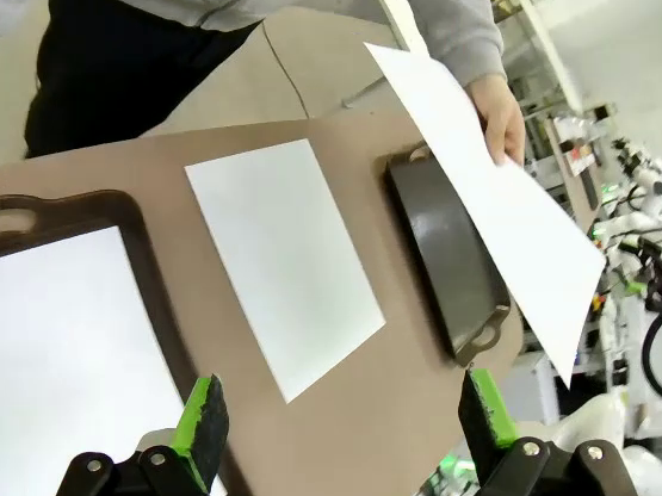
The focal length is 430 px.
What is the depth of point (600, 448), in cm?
8.4
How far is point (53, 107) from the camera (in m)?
0.59
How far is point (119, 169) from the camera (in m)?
0.41
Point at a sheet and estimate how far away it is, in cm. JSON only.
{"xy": [266, 202], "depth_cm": 53.2}
